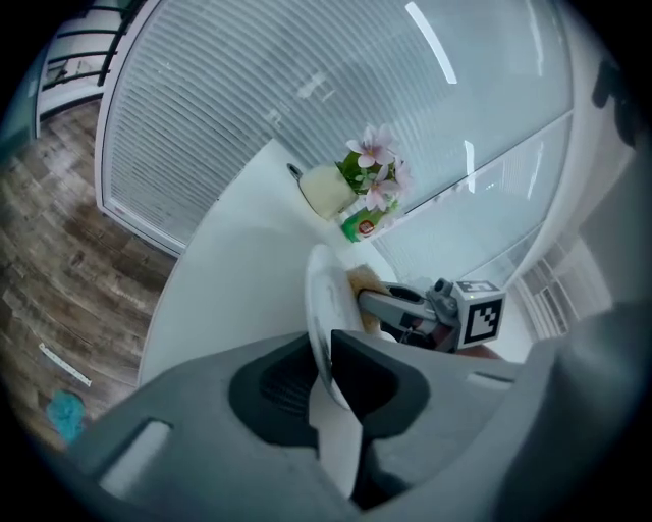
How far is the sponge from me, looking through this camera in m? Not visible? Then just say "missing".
0.203 m

